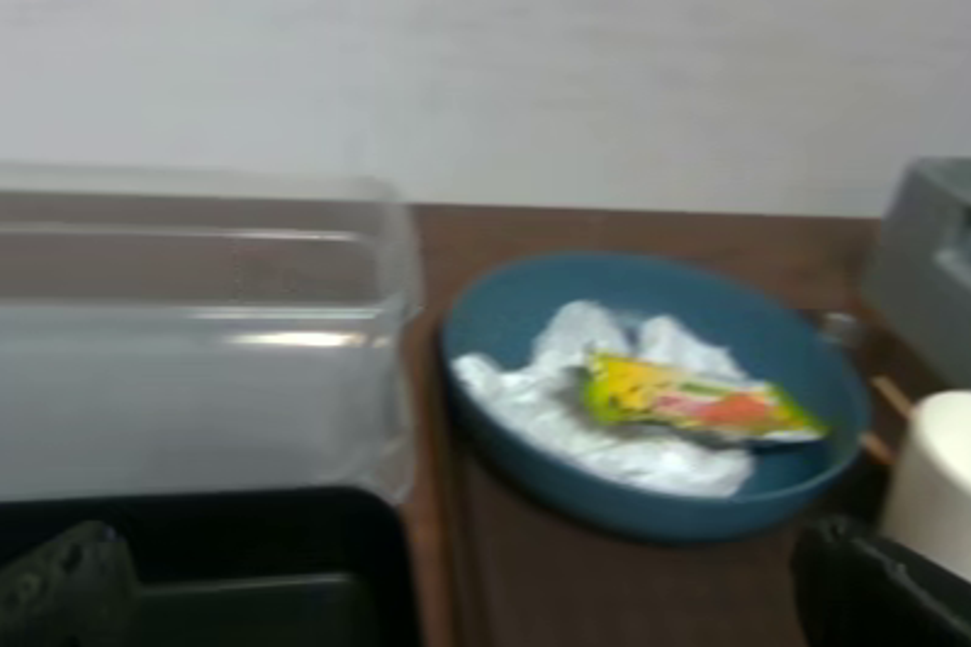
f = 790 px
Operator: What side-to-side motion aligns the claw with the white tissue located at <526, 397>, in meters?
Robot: Right: 0.035 m.
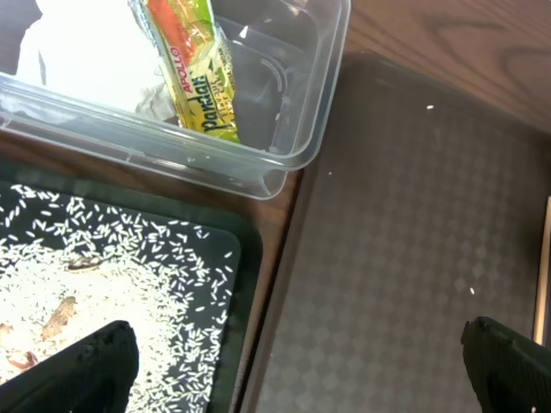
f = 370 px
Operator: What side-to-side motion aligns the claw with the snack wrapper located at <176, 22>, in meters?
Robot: Left: 0.084 m.
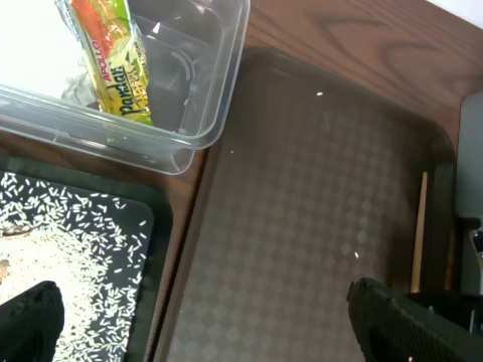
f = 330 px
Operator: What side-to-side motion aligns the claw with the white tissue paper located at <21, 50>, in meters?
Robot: Left: 0.153 m.
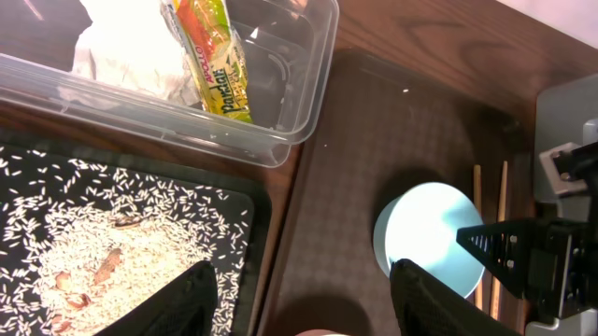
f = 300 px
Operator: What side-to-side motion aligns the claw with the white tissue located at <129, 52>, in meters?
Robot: Left: 0.157 m.
